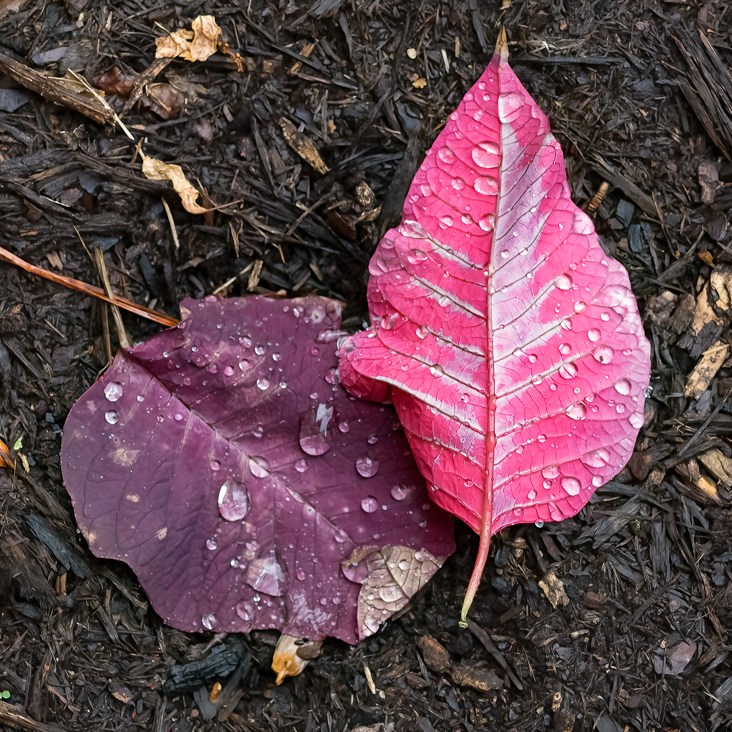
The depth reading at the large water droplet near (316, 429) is seven inches.
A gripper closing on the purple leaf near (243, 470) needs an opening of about three inches.
